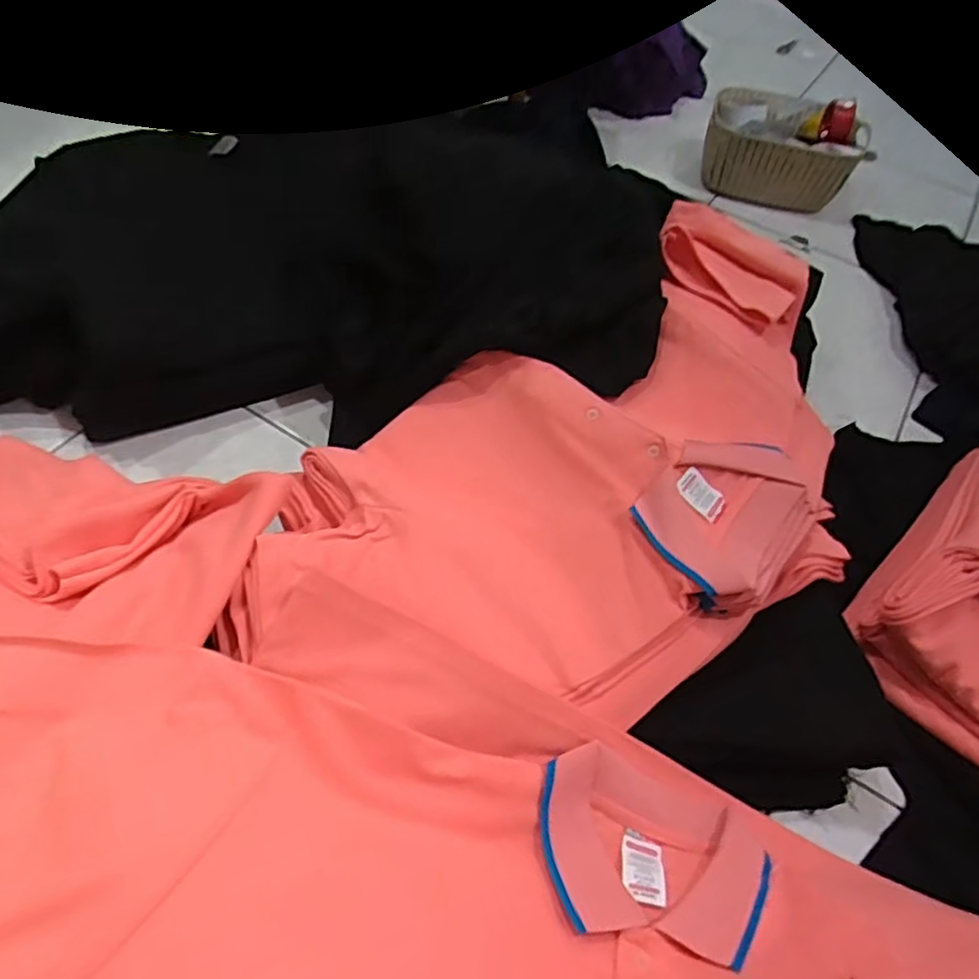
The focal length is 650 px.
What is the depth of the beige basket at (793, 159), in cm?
106.0
